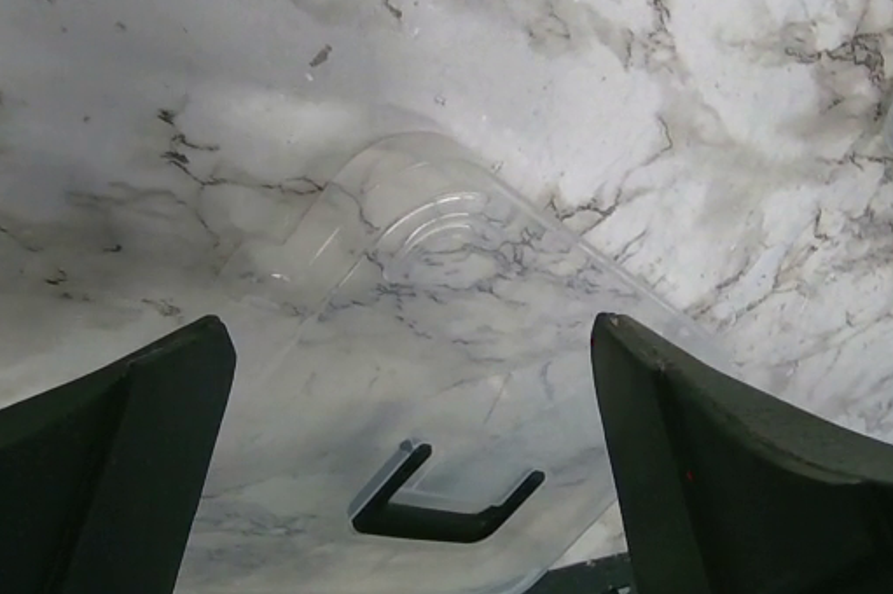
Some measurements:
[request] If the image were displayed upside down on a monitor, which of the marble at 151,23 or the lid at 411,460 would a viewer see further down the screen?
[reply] the marble
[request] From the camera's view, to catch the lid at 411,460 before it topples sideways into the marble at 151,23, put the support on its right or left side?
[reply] left
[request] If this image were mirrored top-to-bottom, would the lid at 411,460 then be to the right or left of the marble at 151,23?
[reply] right
